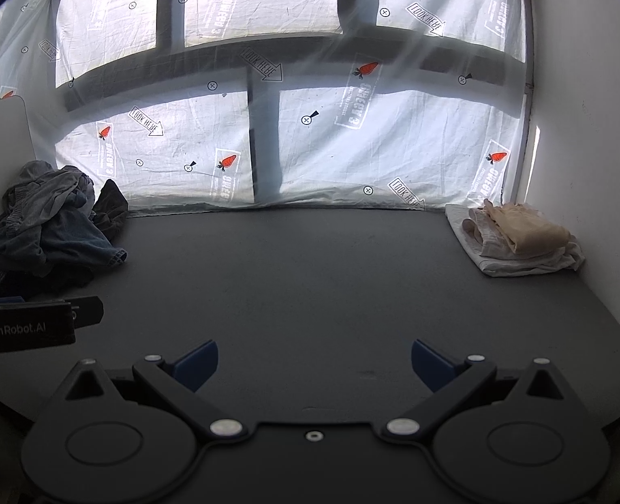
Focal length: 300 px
| more remote of the point at (321, 278) and the point at (533, 126) | the point at (533, 126) |
| depth reading for the point at (319, 86) | 72.9 cm |
| depth of the point at (208, 202) | 91.5 cm |
| depth to the point at (189, 294) | 54.2 cm |
| the point at (388, 220) camera range | 82.5 cm |
| the point at (349, 338) camera depth | 44.4 cm |
| the point at (349, 338) to the point at (319, 86) dist | 64.5 cm |
